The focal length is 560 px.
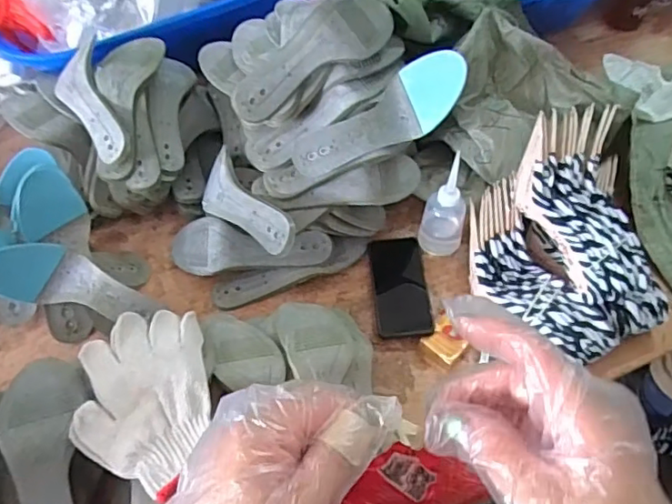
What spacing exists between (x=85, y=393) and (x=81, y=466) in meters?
0.075

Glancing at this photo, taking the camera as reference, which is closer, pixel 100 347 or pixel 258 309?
pixel 100 347

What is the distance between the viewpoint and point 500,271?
743mm

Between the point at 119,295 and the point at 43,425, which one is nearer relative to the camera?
the point at 43,425

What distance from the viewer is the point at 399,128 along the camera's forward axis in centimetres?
73.7

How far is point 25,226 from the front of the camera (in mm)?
749

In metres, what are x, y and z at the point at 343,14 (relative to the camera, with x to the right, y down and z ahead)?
(0.009, -0.295, 0.699)

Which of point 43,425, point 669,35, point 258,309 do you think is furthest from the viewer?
point 669,35

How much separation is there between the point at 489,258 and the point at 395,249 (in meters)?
0.287

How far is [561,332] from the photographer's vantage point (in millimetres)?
711

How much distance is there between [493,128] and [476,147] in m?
0.037

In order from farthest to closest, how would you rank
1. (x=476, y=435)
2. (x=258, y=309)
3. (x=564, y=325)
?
(x=258, y=309) → (x=564, y=325) → (x=476, y=435)

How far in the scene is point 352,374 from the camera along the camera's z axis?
0.678 metres

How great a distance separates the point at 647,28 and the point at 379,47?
76.9cm

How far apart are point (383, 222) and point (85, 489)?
1.675ft

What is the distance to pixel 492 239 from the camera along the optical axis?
0.752 meters

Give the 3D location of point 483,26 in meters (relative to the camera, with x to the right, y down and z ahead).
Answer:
(0.211, -0.321, 0.795)

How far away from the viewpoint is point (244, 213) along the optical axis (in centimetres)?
75.3

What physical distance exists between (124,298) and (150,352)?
0.172 meters

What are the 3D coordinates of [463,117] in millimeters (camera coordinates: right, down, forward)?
(188, -198, 822)

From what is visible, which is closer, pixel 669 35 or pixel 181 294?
pixel 181 294

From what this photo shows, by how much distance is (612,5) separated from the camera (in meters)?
1.114

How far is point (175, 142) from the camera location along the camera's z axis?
0.831 meters
